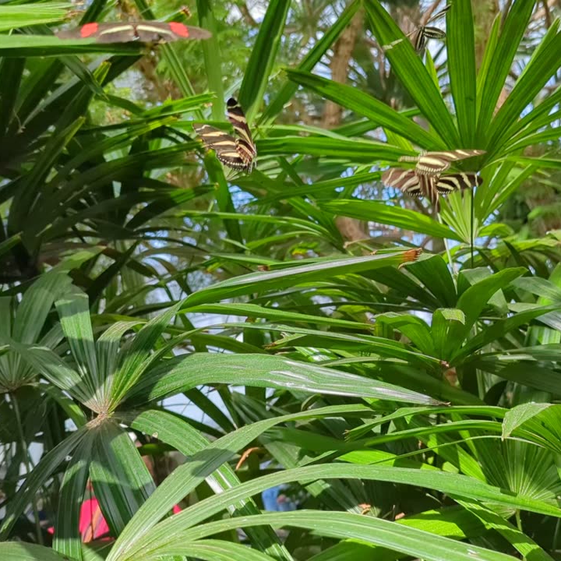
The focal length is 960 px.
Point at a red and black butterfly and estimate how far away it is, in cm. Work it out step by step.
Pixel: (135, 31)
Edge pixels: (58, 33), (207, 31)
Size in pixels = √((207 - 58)² + (33 - 31)²) = 149 px
Actual size ≈ 8.0 cm
Depth = focal length × actual size / size in pixels = 960 × 8.0 / 149 = 51.5 cm
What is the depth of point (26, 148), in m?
1.056
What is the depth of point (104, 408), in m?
0.716
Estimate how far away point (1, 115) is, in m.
0.997
